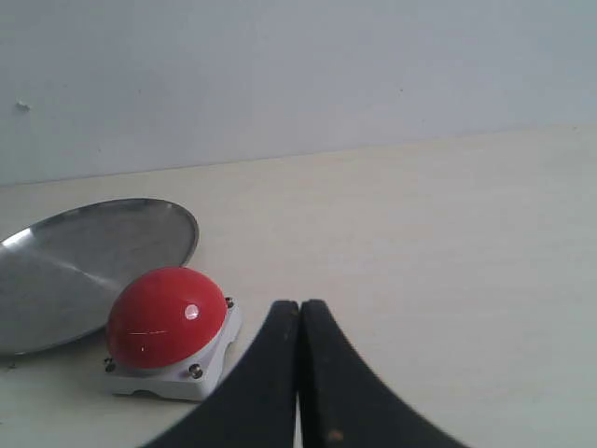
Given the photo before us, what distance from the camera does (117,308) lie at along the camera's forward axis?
33.2 cm

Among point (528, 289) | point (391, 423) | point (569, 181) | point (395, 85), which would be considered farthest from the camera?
point (395, 85)

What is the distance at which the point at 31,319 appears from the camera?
0.433 meters

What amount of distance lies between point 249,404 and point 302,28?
560mm

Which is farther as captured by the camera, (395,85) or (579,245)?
(395,85)

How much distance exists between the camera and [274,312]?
0.107 m

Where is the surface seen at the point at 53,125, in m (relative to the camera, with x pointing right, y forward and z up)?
(-0.348, 0.663, 0.117)

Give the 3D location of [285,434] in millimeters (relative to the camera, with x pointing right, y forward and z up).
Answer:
(-2, 63, -31)

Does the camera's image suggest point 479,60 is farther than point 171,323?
Yes

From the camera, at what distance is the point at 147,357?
0.315 meters

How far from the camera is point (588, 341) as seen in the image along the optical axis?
0.325m

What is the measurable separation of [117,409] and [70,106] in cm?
46.1

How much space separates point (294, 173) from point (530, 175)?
285 mm

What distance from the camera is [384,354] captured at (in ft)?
1.120

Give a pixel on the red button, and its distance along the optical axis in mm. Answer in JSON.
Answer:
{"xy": [169, 318], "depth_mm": 318}

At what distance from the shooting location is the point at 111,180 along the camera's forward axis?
0.688 metres

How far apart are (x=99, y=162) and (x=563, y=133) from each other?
2.127 ft

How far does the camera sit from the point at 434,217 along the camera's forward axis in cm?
48.2
